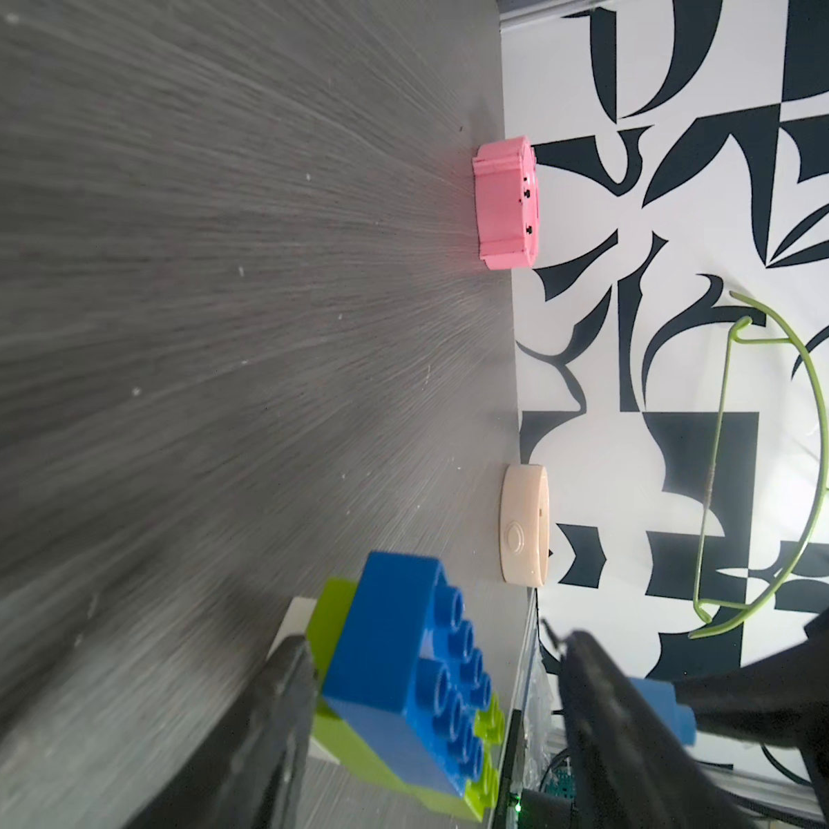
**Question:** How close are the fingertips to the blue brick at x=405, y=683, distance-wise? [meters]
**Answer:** 0.011 meters.

